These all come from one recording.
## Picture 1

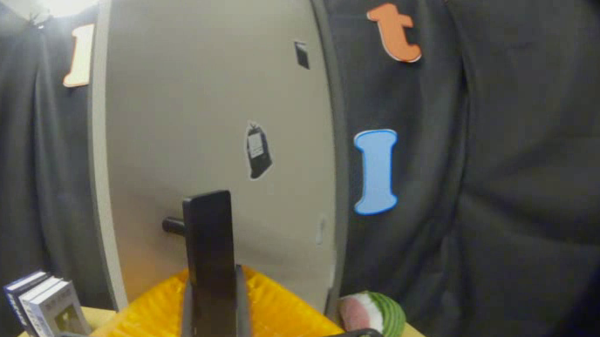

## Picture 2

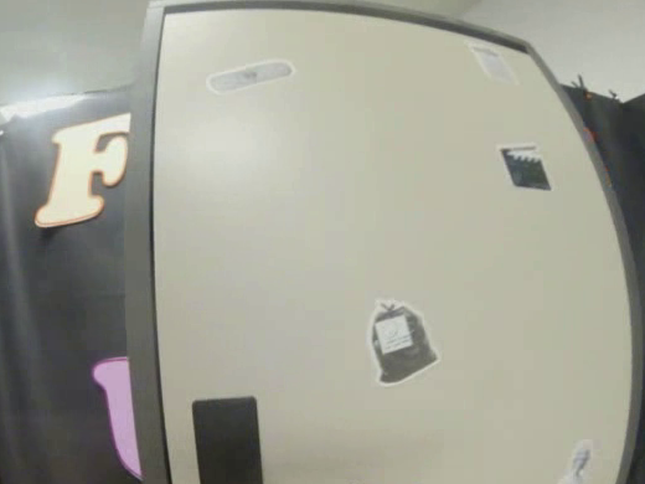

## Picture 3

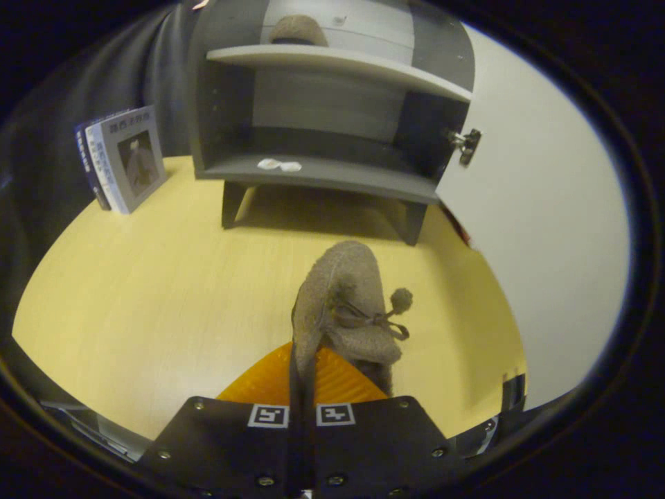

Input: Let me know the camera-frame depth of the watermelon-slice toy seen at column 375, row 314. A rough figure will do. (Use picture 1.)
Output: The watermelon-slice toy seen at column 375, row 314 sits about 68 centimetres away.
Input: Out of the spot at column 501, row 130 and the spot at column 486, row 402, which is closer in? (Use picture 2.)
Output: The spot at column 486, row 402 is nearer the lens.
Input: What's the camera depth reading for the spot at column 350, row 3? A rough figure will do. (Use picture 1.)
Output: It's roughly 92 centimetres from the lens.
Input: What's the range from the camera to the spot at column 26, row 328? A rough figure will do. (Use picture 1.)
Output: Roughly 34 centimetres from the viewpoint.
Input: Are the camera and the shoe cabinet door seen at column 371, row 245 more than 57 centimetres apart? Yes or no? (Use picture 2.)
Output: no
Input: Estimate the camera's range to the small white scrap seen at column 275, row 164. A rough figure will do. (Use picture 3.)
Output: Maybe 31 centimetres.
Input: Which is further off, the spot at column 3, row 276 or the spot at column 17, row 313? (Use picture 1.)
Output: That's the spot at column 3, row 276.
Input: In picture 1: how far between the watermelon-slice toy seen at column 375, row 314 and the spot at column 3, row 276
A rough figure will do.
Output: Just about 116 centimetres.
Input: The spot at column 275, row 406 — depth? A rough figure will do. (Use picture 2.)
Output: Close to 20 centimetres.
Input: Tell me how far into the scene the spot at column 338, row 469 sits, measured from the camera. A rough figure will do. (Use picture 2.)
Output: I'd estimate 19 centimetres.
